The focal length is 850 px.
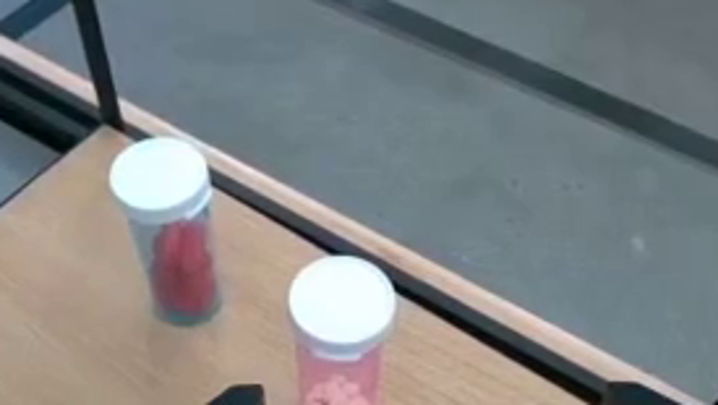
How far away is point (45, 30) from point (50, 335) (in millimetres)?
1648

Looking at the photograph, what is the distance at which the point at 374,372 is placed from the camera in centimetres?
21.7

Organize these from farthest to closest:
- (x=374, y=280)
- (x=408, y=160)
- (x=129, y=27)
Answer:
(x=129, y=27)
(x=408, y=160)
(x=374, y=280)

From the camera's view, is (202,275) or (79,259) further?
(79,259)

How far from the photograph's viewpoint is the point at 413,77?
1704 millimetres

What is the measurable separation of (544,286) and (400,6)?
74.7 centimetres

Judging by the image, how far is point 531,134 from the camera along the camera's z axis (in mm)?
1609

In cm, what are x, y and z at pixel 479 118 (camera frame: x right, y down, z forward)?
(22.8, -15.5, 163.2)

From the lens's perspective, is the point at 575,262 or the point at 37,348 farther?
the point at 575,262

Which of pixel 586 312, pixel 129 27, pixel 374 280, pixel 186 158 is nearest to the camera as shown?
pixel 374 280

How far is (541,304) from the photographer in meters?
1.363

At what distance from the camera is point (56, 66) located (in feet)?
1.300

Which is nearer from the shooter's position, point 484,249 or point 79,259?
point 79,259

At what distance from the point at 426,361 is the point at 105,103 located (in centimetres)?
15.4

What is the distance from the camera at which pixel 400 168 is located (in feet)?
5.053

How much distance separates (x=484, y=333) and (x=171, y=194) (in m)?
0.126

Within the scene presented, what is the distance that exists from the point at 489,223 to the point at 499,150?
0.176m

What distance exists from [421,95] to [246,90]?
336mm

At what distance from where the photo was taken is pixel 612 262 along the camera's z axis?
141.7cm

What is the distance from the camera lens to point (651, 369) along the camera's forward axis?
128.6cm

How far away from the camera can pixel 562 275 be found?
4.589ft

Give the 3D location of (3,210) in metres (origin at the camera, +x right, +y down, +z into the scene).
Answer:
(-0.124, 0.003, 0.300)

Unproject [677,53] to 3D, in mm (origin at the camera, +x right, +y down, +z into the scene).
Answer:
(656, -303, 1772)
